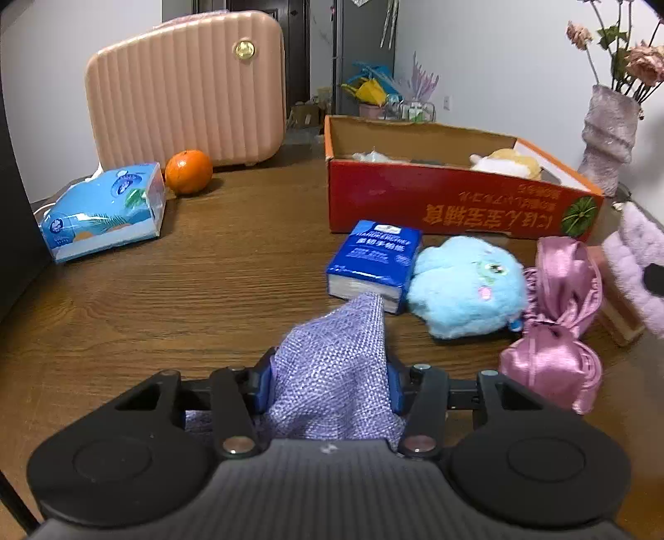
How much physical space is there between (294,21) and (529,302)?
477.7cm

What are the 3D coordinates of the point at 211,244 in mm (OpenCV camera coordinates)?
(-110, -32, 272)

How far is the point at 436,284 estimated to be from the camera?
0.606ft

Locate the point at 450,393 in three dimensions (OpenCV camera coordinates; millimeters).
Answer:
(41, 39, 94)

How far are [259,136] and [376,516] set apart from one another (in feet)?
1.433

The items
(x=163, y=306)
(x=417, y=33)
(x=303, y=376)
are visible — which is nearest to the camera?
(x=303, y=376)

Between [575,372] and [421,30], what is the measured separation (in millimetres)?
2490

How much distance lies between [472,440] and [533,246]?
0.965 ft

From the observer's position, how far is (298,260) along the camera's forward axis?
0.827ft

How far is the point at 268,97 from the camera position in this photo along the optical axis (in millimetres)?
359

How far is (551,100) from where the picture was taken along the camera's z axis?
2.493ft

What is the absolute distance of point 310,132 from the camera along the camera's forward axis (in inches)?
136.43

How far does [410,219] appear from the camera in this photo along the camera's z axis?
272 mm

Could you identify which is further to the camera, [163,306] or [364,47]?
[364,47]

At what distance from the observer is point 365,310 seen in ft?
0.496

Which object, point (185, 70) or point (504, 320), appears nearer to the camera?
point (504, 320)

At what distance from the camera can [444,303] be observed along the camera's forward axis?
0.567 ft

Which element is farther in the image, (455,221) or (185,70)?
(185,70)

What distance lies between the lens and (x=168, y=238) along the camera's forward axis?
28.1 centimetres

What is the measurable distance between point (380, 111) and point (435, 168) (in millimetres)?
2321

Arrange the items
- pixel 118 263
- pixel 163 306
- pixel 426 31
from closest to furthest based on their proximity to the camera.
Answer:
pixel 163 306, pixel 118 263, pixel 426 31

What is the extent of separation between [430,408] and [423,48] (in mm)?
2424

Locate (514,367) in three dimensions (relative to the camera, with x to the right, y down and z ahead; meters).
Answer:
(0.094, 0.045, 0.133)
